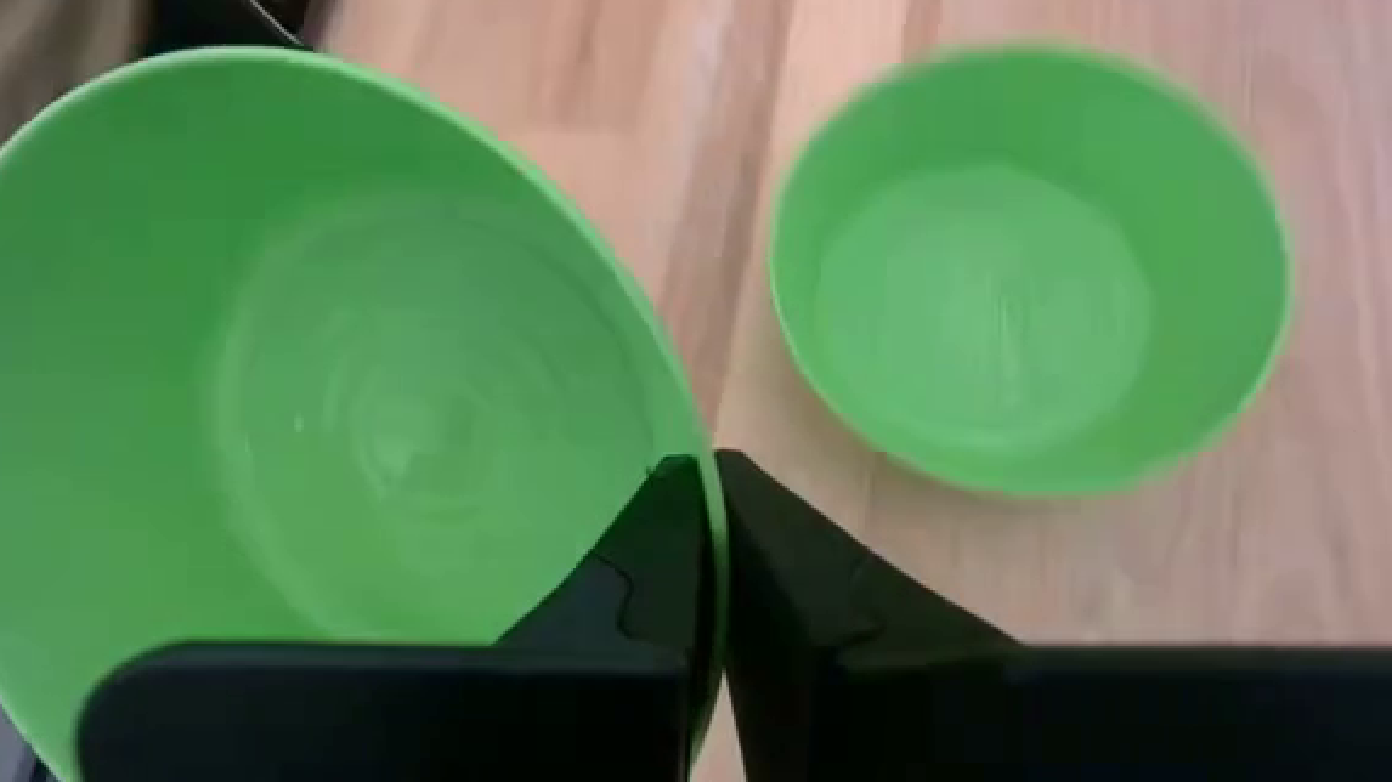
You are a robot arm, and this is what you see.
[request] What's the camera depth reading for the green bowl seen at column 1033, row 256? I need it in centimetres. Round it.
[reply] 22 cm.
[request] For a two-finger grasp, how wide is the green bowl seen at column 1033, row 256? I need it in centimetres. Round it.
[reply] 12 cm.
